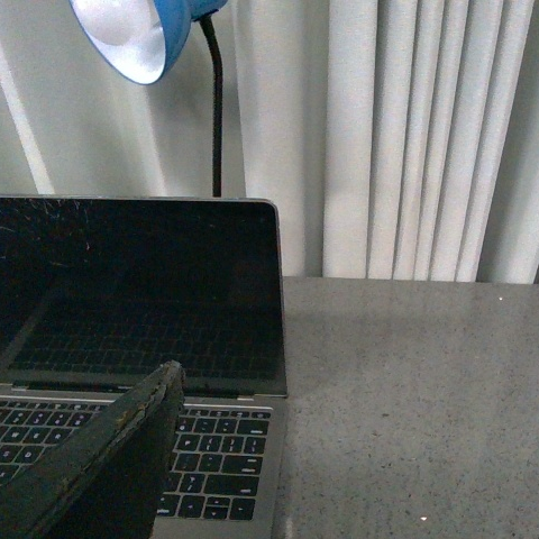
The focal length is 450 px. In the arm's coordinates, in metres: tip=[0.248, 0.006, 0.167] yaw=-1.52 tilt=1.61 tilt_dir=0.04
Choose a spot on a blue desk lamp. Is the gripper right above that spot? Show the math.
Blue desk lamp: pixel (147, 39)
Where the gripper would land: below the image
Error right in the image ~ -0.150 m
Error up in the image ~ 0.335 m
Image right, in the arm's axes = (cos(yaw), sin(yaw)) = (cos(-1.52), sin(-1.52)) = (0.051, -0.999)
Image up, in the arm's axes = (-sin(yaw), cos(yaw)) = (0.999, 0.051)
Move = error right * image right + error up * image up = -0.150 * (0.051, -0.999) + 0.335 * (0.999, 0.051) = (0.327, 0.167) m
Goal = tip + move = (0.248, 0.006) + (0.327, 0.167) = (0.575, 0.173) m
Length of the move = sqrt(0.327**2 + 0.167**2) = 0.367 m
Lined up (within 0.02 m)? 0.367 >= 0.02, so no
